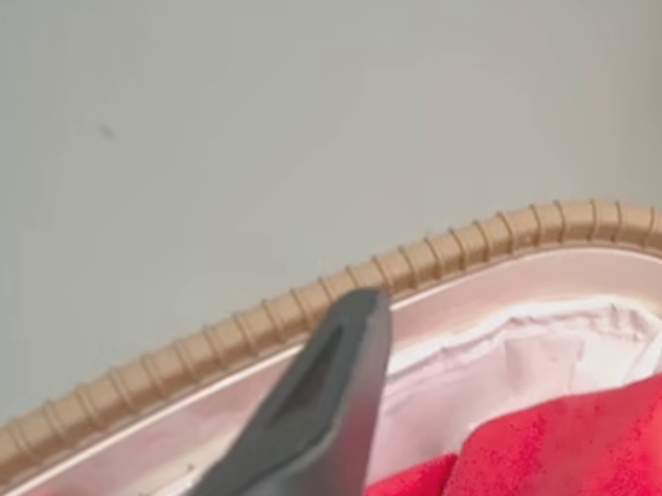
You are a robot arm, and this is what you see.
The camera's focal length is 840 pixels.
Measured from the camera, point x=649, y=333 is 209mm away.
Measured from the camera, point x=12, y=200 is 362mm away.
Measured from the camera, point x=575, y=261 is 205mm away.
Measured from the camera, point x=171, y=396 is 185mm away.
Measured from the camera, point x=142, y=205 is 362mm away.
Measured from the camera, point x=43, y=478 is 178mm away.
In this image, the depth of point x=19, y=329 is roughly 338mm.
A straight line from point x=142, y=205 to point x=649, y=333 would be 223mm long.
